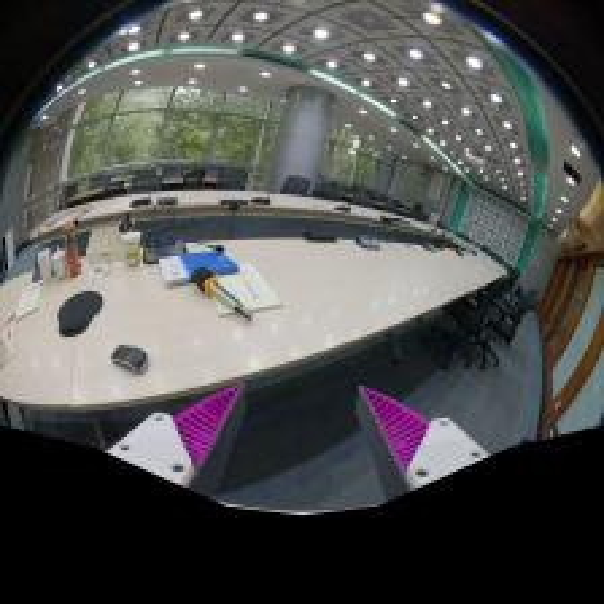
Prompt: Is the long pale table seen at <324, 311> less than 2 meters out from the lens?
Response: yes

Prompt: Looking at this photo, what's the depth of the point at <200, 470>? Answer in a sentence.
Response: It's 0.07 meters away.

Prompt: Please determine how far apart the point at <230, 346> and the long pale table seen at <324, 311> are. Tell me briefly.
Response: Roughly 0.36 meters in a straight line.

Prompt: What depth would a depth sensor at the camera report for the point at <217, 249>? Tell me briefly.
Response: Roughly 0.95 meters from the viewpoint.

Prompt: In this image, is the point at <403, 346> over 4 meters away from the camera?
Response: no

Prompt: Please report the distance between the lens and the point at <300, 111>. Tell me briefly.
Response: About 3.34 meters from the camera.

